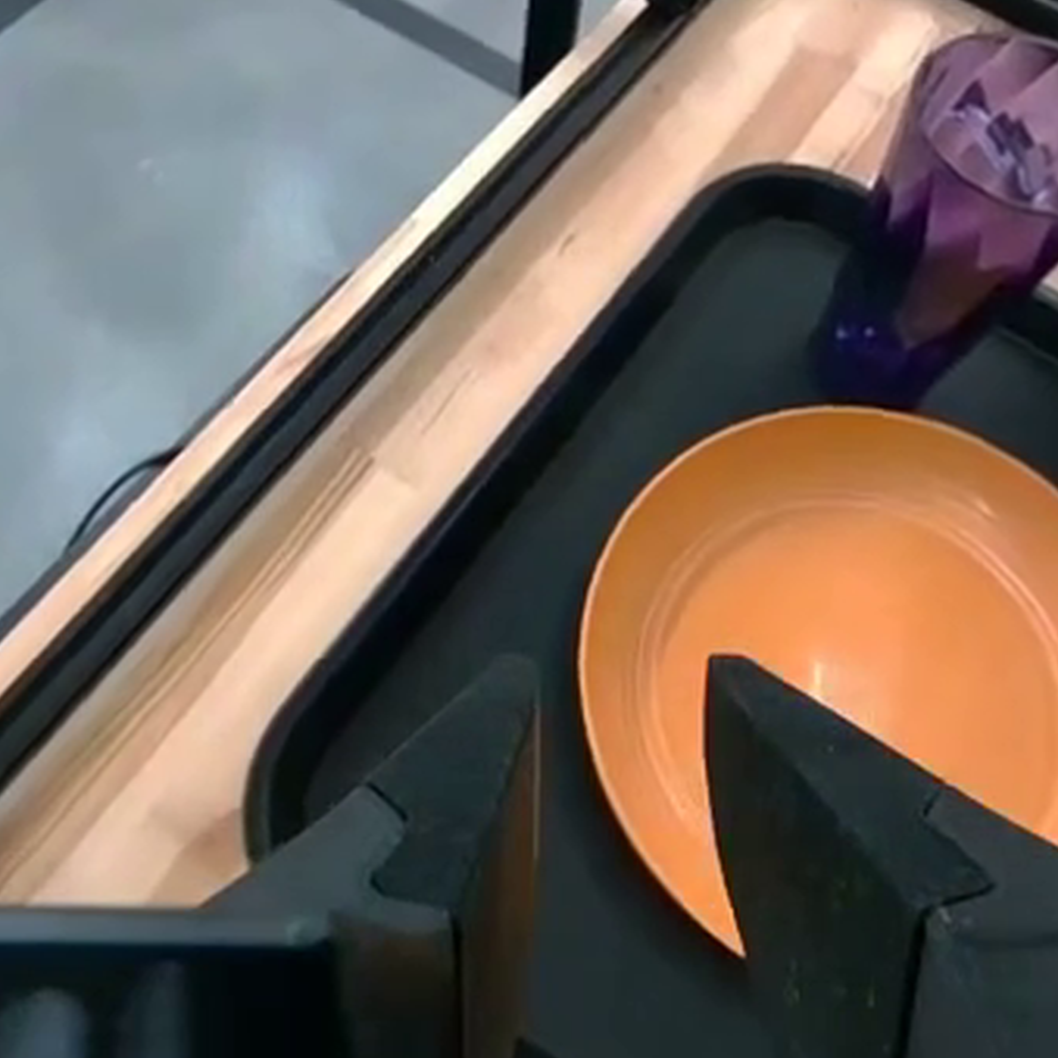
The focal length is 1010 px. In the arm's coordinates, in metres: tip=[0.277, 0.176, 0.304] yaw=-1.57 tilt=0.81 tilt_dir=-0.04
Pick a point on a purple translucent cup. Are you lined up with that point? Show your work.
Purple translucent cup: pixel (1015, 163)
Going straight down, the gripper lands at: (532, 943)
Error right in the picture ≈ 0.184 m
Error up in the picture ≈ 0.276 m
Picture right, in the arm's axes = (cos(yaw), sin(yaw)) = (cos(-1.57), sin(-1.57)) = (0.001, -1.000)
Picture up, in the arm's axes = (-sin(yaw), cos(yaw)) = (1.000, 0.001)
Move = error right × picture right + error up × picture up = 0.184 × (0.001, -1.000) + 0.276 × (1.000, 0.001) = (0.276, -0.184) m
New position = tip + move = (0.277, 0.176) + (0.276, -0.184) = (0.553, -0.008) m
Distance to move = √(0.276² + (-0.184)²) = 0.332 m
Lined up (within 0.02 m)? 0.332 ≥ 0.02, so no
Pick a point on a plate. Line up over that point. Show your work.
Plate: pixel (841, 547)
Going straight down, the gripper lands at: (532, 943)
Error right in the picture ≈ 0.140 m
Error up in the picture ≈ 0.169 m
Picture right, in the arm's axes = (cos(yaw), sin(yaw)) = (cos(-1.57), sin(-1.57)) = (0.001, -1.000)
Picture up, in the arm's axes = (-sin(yaw), cos(yaw)) = (1.000, 0.001)
Move = error right × picture right + error up × picture up = 0.140 × (0.001, -1.000) + 0.169 × (1.000, 0.001) = (0.169, -0.140) m
New position = tip + move = (0.277, 0.176) + (0.169, -0.140) = (0.446, 0.036) m
Distance to move = √(0.169² + (-0.140)²) = 0.219 m
Lined up to begin with (within 0.02 m)? 0.219 ≥ 0.02, so no
